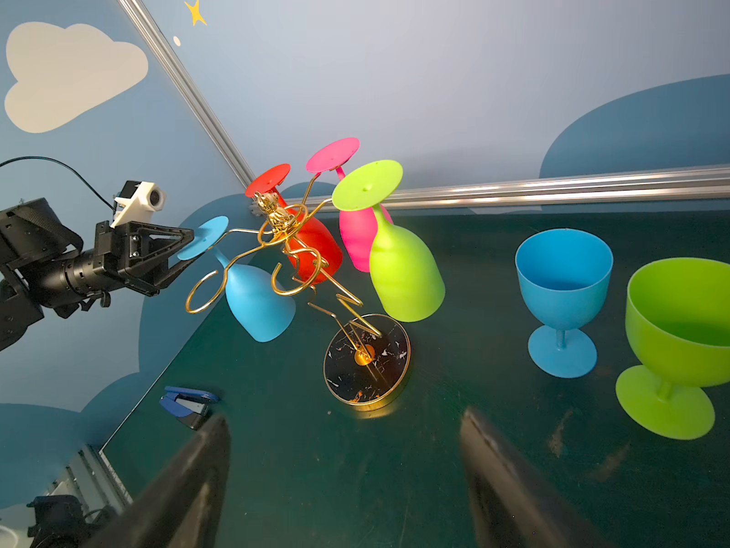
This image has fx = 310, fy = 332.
Question: With columns numbered from the right edge, is the column shift that would bring the green cup at (699, 314) to the centre positive or negative?
A: positive B: negative
Answer: A: positive

Question: Moving the green cup at (699, 314) away from the photo's centre by pushing: which side is the pusher on, right or left?
A: left B: right
Answer: A: left

Question: Is the blue cup at (562, 259) neither left of the centre nor in the exact middle of the photo?
A: yes B: no
Answer: A: yes

